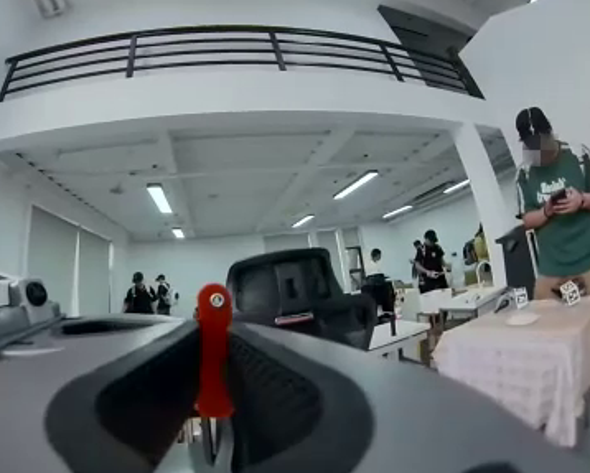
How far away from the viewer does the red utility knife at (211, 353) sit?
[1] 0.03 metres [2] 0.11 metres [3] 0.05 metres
2

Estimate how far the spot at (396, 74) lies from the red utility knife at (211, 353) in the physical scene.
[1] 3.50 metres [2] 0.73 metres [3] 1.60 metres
1

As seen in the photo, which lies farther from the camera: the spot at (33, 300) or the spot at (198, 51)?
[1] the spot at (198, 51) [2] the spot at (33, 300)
1

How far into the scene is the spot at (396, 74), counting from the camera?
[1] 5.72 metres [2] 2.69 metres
2

